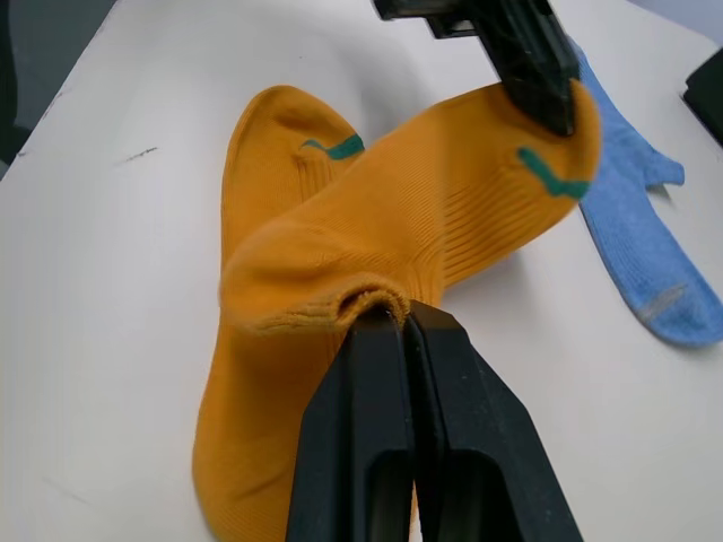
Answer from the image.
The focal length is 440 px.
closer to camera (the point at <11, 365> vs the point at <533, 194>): The point at <11, 365>.
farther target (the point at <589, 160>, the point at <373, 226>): The point at <589, 160>.
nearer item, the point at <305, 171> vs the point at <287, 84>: The point at <305, 171>.
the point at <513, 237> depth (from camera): 187 millimetres.
